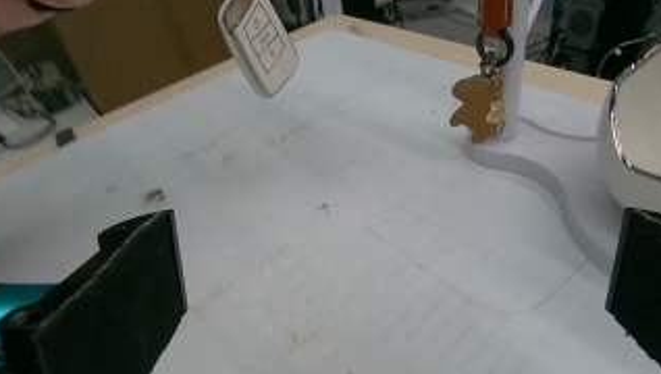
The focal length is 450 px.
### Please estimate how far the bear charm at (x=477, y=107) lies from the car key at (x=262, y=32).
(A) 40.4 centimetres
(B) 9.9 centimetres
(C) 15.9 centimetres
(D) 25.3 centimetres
C

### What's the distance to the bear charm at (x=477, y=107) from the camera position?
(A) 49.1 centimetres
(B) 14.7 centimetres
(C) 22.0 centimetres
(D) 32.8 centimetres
D

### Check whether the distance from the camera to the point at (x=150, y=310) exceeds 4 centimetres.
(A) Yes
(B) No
A

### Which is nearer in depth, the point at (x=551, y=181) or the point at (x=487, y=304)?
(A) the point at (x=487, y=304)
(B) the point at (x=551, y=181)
A

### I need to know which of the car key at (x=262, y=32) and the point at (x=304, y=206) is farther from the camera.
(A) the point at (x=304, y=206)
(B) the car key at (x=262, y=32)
A

